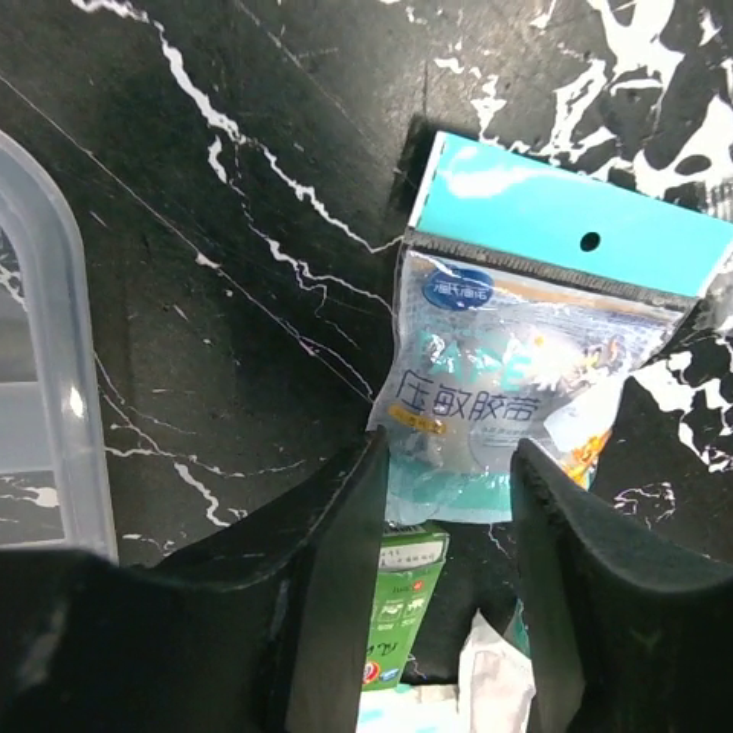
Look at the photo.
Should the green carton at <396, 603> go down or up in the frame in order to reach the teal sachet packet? up
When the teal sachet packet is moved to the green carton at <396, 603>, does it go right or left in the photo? left
